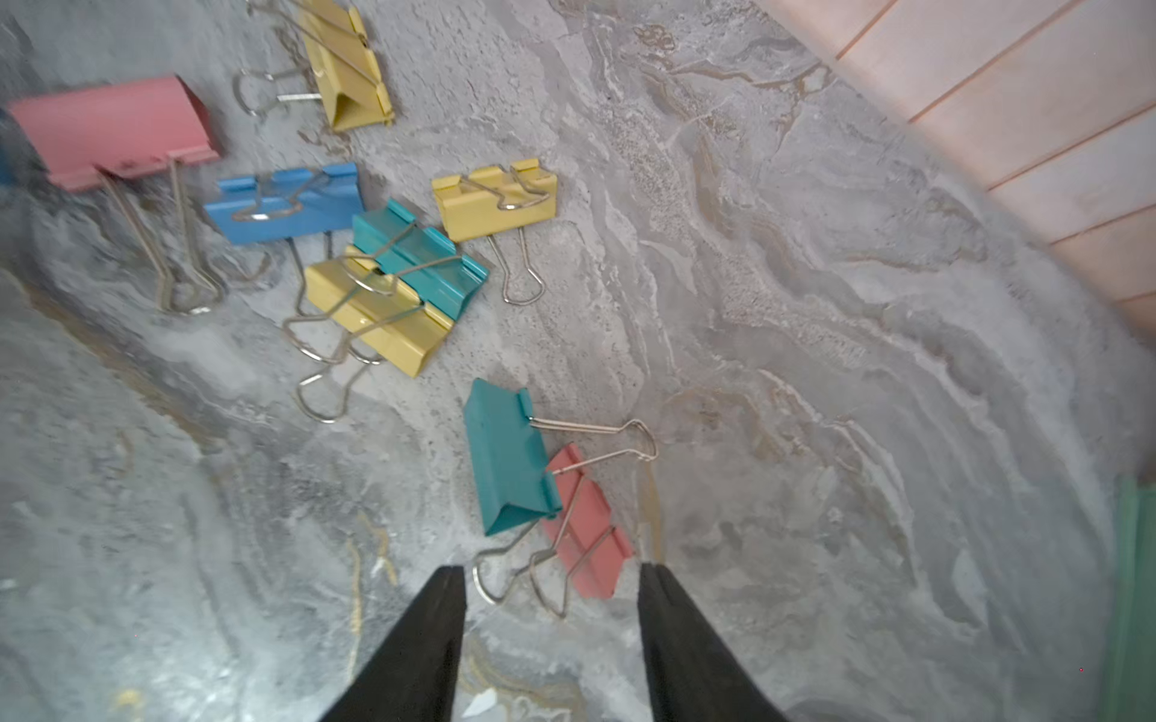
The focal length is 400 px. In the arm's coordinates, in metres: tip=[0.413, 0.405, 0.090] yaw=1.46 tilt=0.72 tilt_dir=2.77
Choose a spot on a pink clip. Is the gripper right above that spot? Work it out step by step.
Pink clip: pixel (587, 524)
Going straight down, the gripper lands at: (517, 530)
Gap right in the picture ~ 0.029 m
Gap up in the picture ~ 0.003 m
Picture right, in the arm's axes = (cos(yaw), sin(yaw)) = (cos(1.46), sin(1.46)) = (0.111, 0.994)
Picture up, in the arm's axes = (-sin(yaw), cos(yaw)) = (-0.994, 0.111)
Move = gap right * picture right + gap up * picture up = 0.029 * (0.111, 0.994) + 0.003 * (-0.994, 0.111) = (0.000, 0.029) m
Goal = tip + move = (0.413, 0.405) + (0.000, 0.029) = (0.413, 0.434) m
Length of the move = sqrt(0.000**2 + 0.029**2) = 0.029 m
Lined up (within 0.02 m)? 0.029 >= 0.02, so no
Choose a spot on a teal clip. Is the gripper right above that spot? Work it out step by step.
Teal clip: pixel (506, 456)
Going straight down, the gripper lands at: (517, 530)
Gap right in the picture ~ -0.008 m
Gap up in the picture ~ 0.028 m
Picture right, in the arm's axes = (cos(yaw), sin(yaw)) = (cos(1.46), sin(1.46)) = (0.111, 0.994)
Picture up, in the arm's axes = (-sin(yaw), cos(yaw)) = (-0.994, 0.111)
Move = gap right * picture right + gap up * picture up = -0.008 * (0.111, 0.994) + 0.028 * (-0.994, 0.111) = (-0.029, -0.005) m
Goal = tip + move = (0.413, 0.405) + (-0.029, -0.005) = (0.384, 0.400) m
Length of the move = sqrt((-0.029)**2 + (-0.005)**2) = 0.029 m
Lined up (within 0.02 m)? 0.029 >= 0.02, so no
